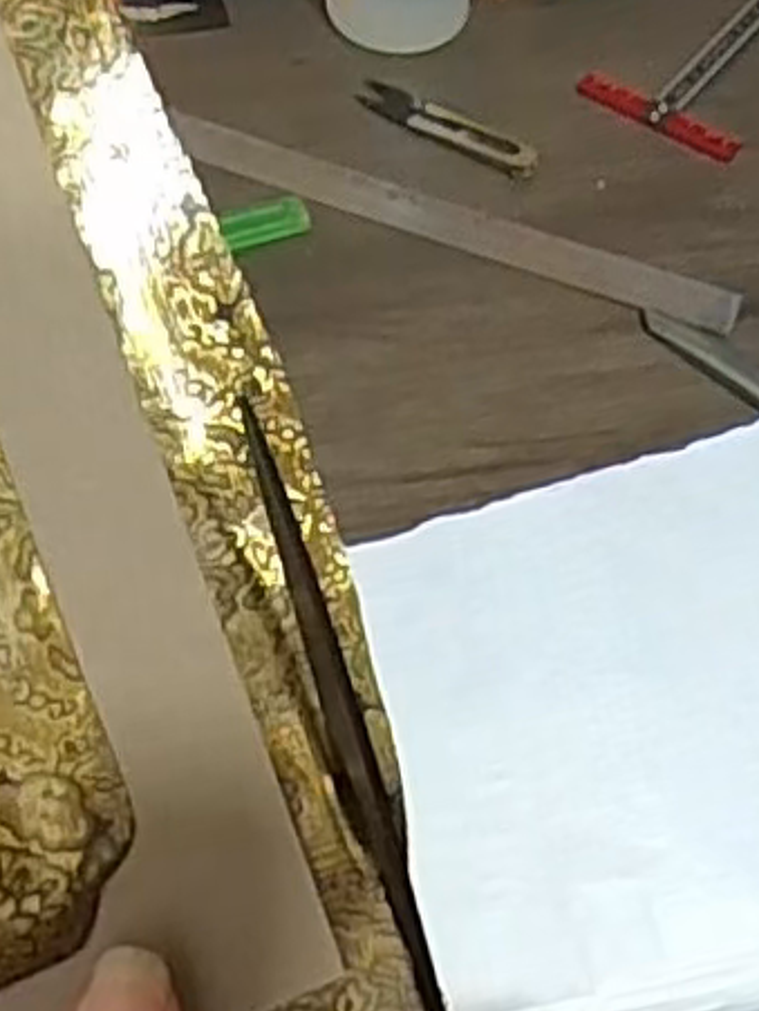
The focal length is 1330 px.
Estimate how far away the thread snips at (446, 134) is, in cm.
66.0
